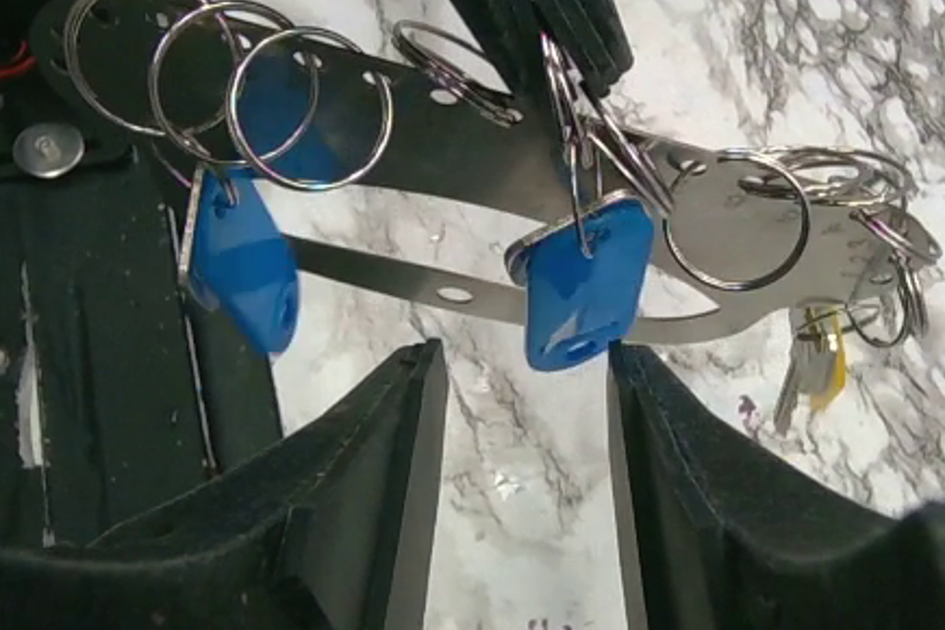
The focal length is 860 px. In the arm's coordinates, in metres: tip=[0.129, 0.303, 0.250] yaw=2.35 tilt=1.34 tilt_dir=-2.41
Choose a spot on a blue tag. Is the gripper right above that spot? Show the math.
Blue tag: pixel (581, 300)
Spot straight below the gripper: (522, 365)
Error right in the image ≈ 0.005 m
Error up in the image ≈ 0.002 m
Image right, in the arm's axes = (cos(yaw), sin(yaw)) = (cos(2.35), sin(2.35)) = (-0.703, 0.711)
Image up, in the arm's axes = (-sin(yaw), cos(yaw)) = (-0.711, -0.703)
Move = error right × image right + error up × image up = 0.005 × (-0.703, 0.711) + 0.002 × (-0.711, -0.703) = (-0.005, 0.002) m
Target = tip + move = (0.129, 0.303) + (-0.005, 0.002) = (0.124, 0.305) m
Distance to move = √((-0.005)² + 0.002²) = 0.005 m
Lined up (within 0.02 m)? 0.005 < 0.02, so yes
